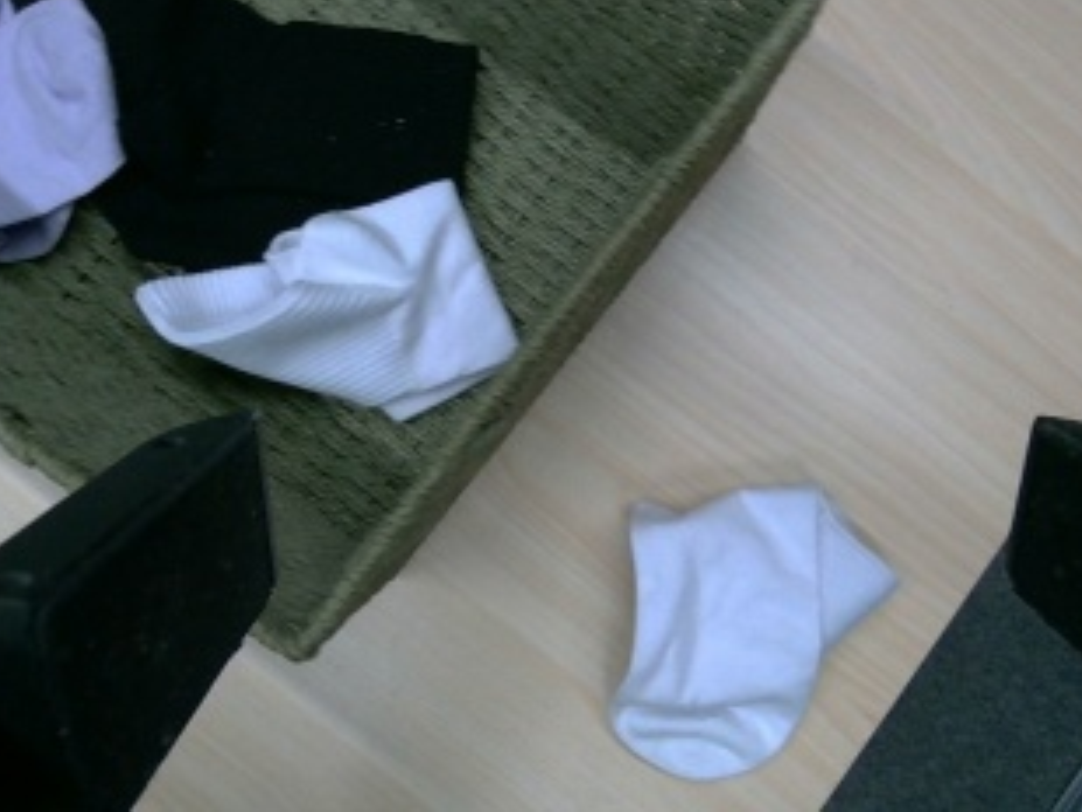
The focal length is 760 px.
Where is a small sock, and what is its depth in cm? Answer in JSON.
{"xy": [365, 316], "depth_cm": 29.3}
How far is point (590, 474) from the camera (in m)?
0.33
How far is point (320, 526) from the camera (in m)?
0.31
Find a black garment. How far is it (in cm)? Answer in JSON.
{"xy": [299, 120], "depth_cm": 32.2}
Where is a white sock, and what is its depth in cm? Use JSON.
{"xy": [761, 579], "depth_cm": 30.6}
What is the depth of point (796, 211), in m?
0.34
